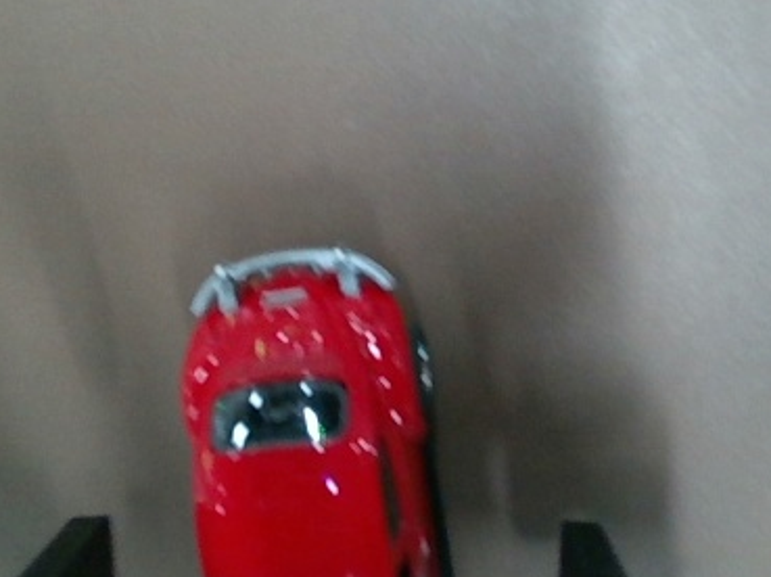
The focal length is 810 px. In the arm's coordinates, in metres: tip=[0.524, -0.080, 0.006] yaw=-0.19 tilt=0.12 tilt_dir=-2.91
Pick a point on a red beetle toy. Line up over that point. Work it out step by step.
Red beetle toy: at (320, 532)
Spot straight below the gripper: (344, 546)
Offset right in the picture ≈ 0.002 m
Offset up in the picture ≈ 0.021 m
Picture right, in the arm's axes = (cos(yaw), sin(yaw)) = (cos(-0.19), sin(-0.19)) = (0.982, -0.189)
Picture up, in the arm's axes = (-sin(yaw), cos(yaw)) = (0.189, 0.982)
Move = offset right * picture right + offset up * picture up = 0.002 * (0.982, -0.189) + 0.021 * (0.189, 0.982) = (0.006, 0.020) m
New position = tip + move = (0.524, -0.080) + (0.006, 0.020) = (0.530, -0.060) m
Length of the move = sqrt(0.006^2 + 0.020^2) = 0.021 m
Lined up before moving (within 0.02 m)? 0.021 >= 0.02, so no
